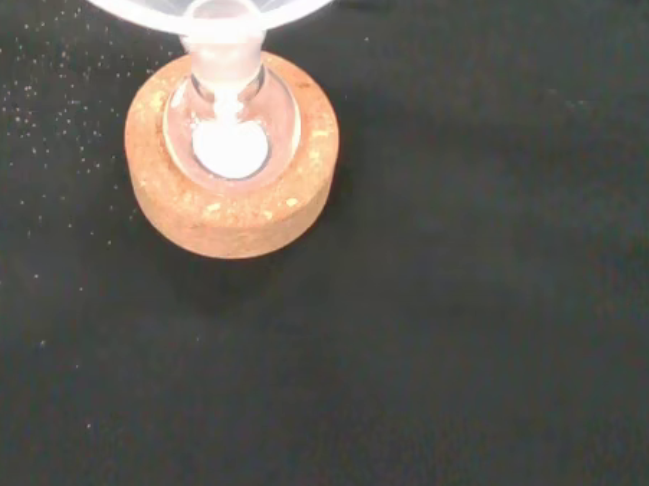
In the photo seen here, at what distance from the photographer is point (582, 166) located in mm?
367

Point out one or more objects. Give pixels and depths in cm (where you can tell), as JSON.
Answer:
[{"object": "flask", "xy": [228, 117], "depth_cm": 30.6}, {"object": "cork ring", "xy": [230, 196]}]

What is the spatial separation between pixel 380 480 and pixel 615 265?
5.03 inches

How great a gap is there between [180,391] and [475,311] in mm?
113

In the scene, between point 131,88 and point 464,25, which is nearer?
point 131,88

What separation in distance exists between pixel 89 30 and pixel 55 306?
4.91 inches

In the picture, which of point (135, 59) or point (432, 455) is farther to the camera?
point (135, 59)

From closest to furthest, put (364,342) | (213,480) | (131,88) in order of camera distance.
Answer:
1. (213,480)
2. (364,342)
3. (131,88)

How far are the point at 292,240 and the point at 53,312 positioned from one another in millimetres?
91

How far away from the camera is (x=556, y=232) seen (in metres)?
0.353

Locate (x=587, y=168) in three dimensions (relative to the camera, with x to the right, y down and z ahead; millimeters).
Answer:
(109, -31, 367)

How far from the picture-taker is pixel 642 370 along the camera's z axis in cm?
33.2

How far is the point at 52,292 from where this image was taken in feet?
1.046

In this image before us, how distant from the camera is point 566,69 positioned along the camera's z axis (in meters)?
0.388

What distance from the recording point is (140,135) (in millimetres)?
318

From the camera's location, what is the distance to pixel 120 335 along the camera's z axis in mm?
315

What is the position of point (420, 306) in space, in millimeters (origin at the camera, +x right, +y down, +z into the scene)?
(36, 24, 333)

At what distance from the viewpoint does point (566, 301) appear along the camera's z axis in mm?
340
